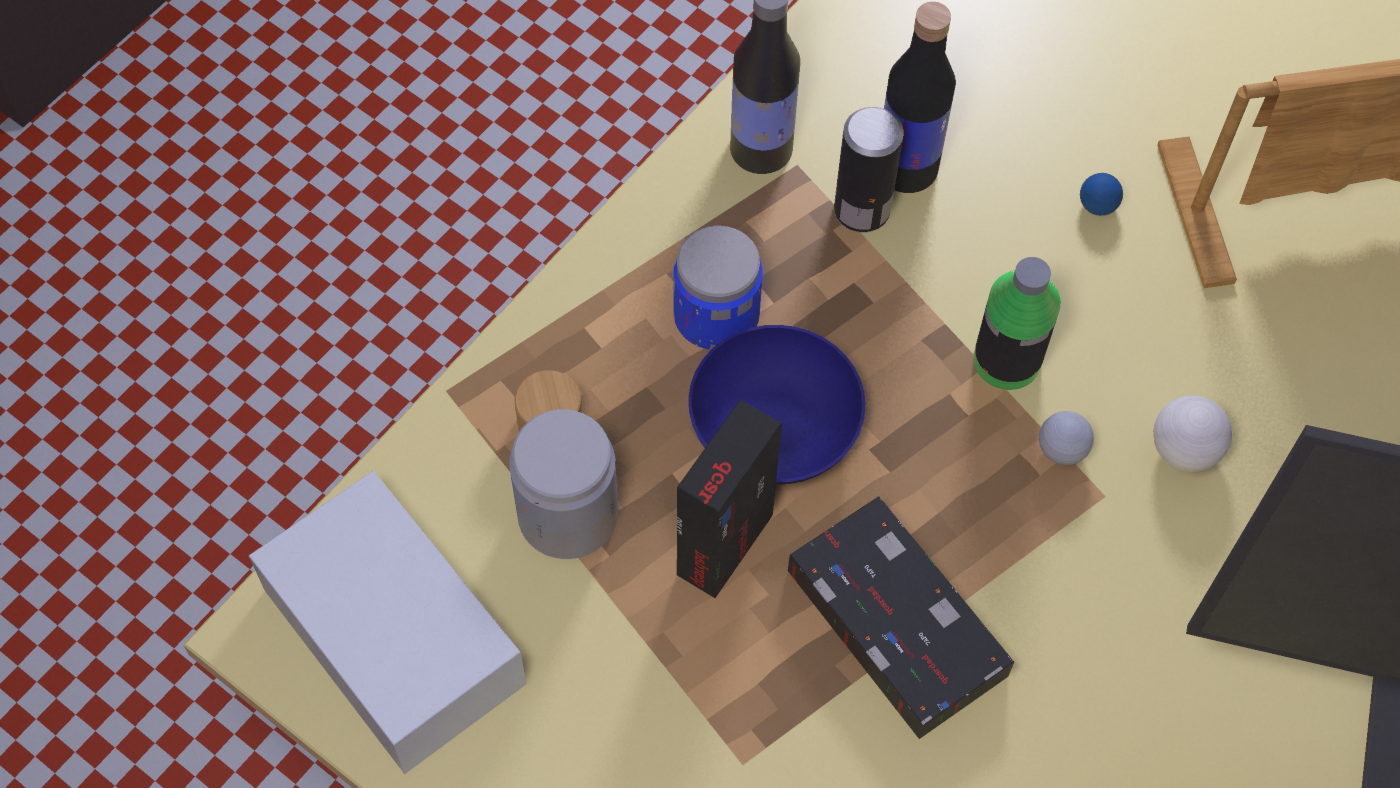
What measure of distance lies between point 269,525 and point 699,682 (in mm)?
957

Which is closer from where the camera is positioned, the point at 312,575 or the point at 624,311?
the point at 312,575

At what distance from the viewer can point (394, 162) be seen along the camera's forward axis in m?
2.803

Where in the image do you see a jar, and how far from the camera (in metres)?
[564, 484], 1.705 metres

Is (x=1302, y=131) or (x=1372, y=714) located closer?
(x=1372, y=714)

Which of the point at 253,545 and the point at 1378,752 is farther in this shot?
the point at 253,545

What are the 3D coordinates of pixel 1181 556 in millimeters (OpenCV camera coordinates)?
(415, 140, 1819)

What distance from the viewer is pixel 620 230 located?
196.4cm

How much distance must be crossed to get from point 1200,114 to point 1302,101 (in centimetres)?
21.9

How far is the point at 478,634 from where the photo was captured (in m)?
1.697

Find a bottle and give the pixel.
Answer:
(922,98)

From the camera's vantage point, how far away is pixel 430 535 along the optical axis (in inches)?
71.67

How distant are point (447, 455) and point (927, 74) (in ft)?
1.759

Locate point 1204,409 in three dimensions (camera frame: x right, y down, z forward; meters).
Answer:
(0.433, 0.013, 1.811)

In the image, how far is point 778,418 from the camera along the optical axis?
73.67 inches

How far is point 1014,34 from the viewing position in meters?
2.073

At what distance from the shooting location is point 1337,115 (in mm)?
1847

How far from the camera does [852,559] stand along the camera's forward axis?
1.774 meters

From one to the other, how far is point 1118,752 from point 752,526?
1.162ft
